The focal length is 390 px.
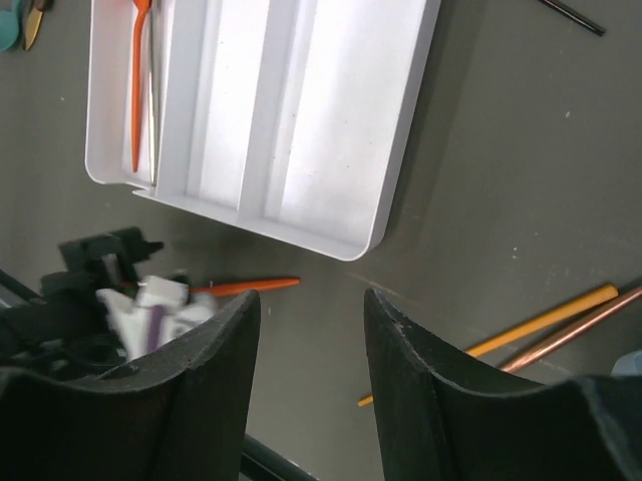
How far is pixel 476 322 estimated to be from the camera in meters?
0.262

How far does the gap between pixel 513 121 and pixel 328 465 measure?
11.64 inches

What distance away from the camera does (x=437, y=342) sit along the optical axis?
0.309 feet

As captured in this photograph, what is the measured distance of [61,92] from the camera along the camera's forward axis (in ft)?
1.290

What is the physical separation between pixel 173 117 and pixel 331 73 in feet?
0.454

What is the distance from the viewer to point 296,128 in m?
0.292

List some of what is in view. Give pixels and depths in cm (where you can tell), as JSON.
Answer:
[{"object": "thin black stick", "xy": [572, 15]}, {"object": "orange spoon", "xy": [138, 81], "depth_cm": 34.0}]

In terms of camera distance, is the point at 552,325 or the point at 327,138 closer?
the point at 552,325

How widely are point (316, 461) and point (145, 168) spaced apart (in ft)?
0.980

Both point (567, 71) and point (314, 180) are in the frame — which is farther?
point (314, 180)

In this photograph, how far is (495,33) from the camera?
0.235 m

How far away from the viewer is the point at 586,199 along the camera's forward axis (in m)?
0.227

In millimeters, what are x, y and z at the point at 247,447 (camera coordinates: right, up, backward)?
(-68, -188, -359)

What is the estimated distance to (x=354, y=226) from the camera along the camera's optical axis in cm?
28.5

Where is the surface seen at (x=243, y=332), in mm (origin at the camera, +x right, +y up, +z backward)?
(-22, -25, -111)

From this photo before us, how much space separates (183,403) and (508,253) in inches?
9.20

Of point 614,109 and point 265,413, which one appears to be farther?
point 265,413

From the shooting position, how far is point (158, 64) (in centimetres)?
33.2
